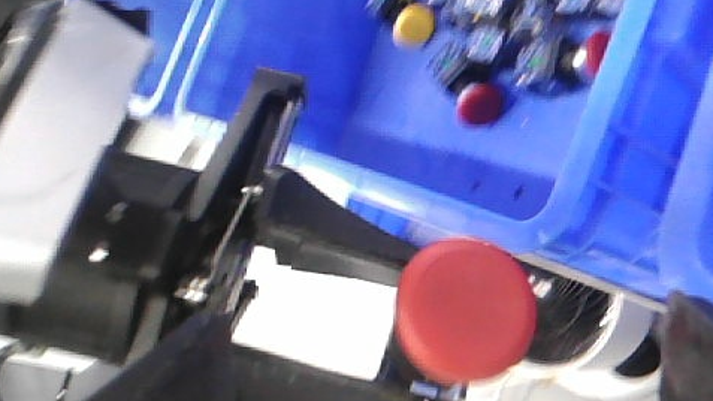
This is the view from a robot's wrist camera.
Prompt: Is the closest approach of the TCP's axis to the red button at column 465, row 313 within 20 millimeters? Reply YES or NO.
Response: NO

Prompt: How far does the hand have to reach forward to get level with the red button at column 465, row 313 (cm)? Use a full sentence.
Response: In the gripper's forward direction, the gap from the tips to the red button at column 465, row 313 measures 6.4 centimeters.

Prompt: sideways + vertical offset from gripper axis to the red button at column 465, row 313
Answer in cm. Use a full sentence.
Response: The sideways and vertical offset from the gripper's axis to the red button at column 465, row 313 is 0.5 centimeters right and 3.2 centimeters down.

